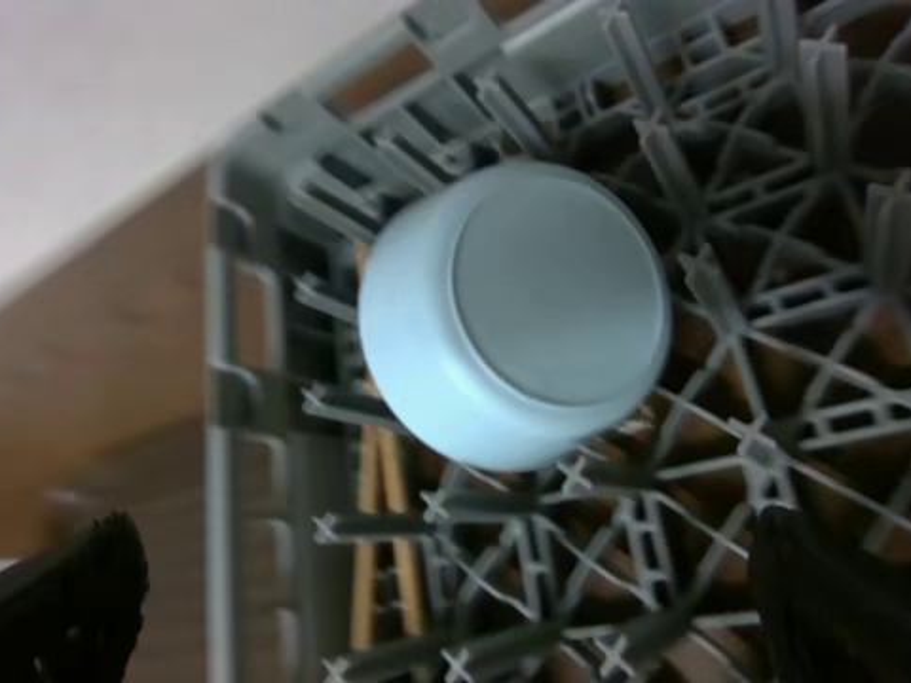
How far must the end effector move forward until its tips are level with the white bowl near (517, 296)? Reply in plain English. 4.6 in.
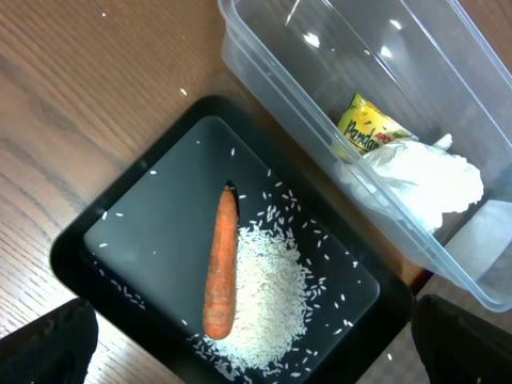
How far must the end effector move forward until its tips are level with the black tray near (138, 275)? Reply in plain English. 6.5 in.
